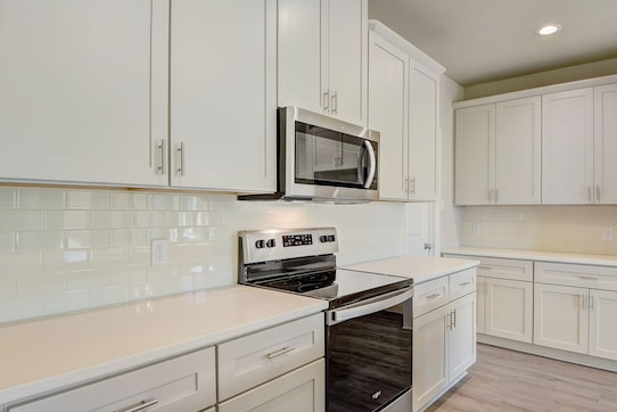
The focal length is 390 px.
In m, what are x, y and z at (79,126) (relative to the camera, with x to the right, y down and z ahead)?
(-0.68, -0.24, 1.18)

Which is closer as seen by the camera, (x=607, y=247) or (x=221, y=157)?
(x=221, y=157)

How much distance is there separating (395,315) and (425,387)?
2.00 ft

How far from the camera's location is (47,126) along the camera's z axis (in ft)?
3.68

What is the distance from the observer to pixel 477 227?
165 inches

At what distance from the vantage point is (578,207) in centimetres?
359

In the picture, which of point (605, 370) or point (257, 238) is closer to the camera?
point (257, 238)

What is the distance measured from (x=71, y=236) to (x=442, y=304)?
2.05m

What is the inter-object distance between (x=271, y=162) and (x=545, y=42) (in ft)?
9.05

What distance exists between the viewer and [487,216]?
4.13 metres

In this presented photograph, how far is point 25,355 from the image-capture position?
1.01m

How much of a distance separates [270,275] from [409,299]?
0.76 meters

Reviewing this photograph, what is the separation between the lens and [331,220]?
8.24 ft

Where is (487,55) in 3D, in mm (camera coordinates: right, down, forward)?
(1588, -1332, 3421)

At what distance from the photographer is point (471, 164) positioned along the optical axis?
13.1 feet

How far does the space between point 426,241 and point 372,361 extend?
2.03m

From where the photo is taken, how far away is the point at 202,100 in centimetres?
148

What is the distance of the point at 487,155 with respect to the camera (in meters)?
3.89

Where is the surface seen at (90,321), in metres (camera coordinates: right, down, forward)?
(-0.72, 0.38, 1.30)

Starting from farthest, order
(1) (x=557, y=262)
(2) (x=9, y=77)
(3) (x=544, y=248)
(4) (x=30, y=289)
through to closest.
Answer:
(3) (x=544, y=248) → (1) (x=557, y=262) → (4) (x=30, y=289) → (2) (x=9, y=77)

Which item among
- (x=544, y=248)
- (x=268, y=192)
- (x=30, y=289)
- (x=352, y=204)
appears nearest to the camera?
(x=30, y=289)

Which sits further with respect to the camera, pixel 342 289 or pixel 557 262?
pixel 557 262

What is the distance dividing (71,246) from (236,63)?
94 centimetres
